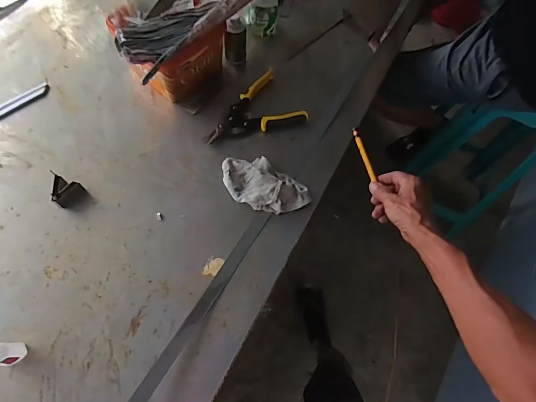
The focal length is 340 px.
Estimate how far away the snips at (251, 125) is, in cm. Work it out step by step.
Endpoints: (206, 141), (308, 114)
Physical size: about 23.1 cm
Size in the image = sqrt((308 - 206)^2 + (141 - 114)^2) = 106 px
Distance from the camera = focal length * physical size / size in the image = 340 * 23.1 / 106 = 74.1 cm
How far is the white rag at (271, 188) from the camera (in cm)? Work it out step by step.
Endpoints: (224, 159), (295, 210)
Physical size: about 17.5 cm
Size in the image = sqrt((295 - 224)^2 + (210 - 159)^2) = 87 px
Distance from the camera = focal length * physical size / size in the image = 340 * 17.5 / 87 = 68.4 cm
